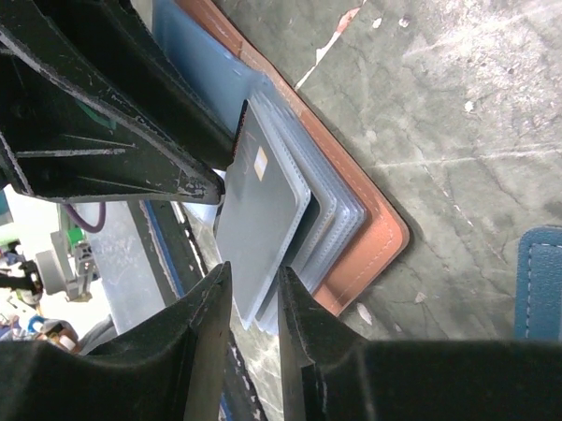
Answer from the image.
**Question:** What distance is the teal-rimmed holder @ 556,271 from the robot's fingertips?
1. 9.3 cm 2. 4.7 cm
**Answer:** 1

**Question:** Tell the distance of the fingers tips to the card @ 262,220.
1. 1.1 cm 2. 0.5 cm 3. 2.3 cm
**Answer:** 3

